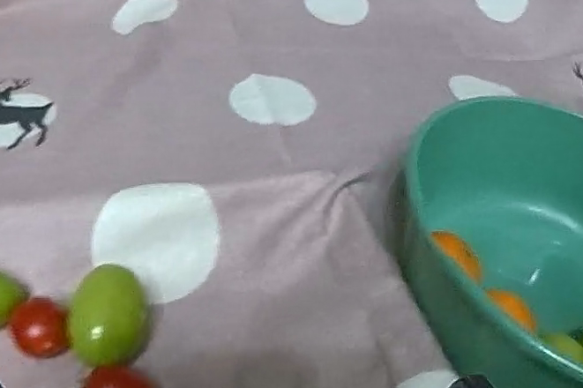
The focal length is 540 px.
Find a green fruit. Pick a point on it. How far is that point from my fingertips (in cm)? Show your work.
Where the fingertips would meet: pixel (227, 365), depth ≈ 13.1 cm
Green fruit: pixel (108, 315), depth ≈ 22.6 cm
Ahead = object depth - fingertip depth = 22.6 - 13.1 = 9.5 cm
Right of the fingertips ≈ -5.1 cm
Down from the fingertips ≈ 0.4 cm
Total distance = sqrt(ahead^2 + right^2 + down^2) = sqrt(9.5^2 + (-5.1)^2 + 0.4^2) = 10.8 cm
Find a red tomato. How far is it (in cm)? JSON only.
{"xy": [39, 323], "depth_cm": 23.1}
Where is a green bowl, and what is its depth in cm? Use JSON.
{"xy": [573, 220], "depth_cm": 31.1}
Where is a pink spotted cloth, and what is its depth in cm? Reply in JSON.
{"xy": [171, 52], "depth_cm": 44.8}
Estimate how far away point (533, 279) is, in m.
0.29
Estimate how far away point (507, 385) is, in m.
0.20
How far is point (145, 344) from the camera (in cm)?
25.2
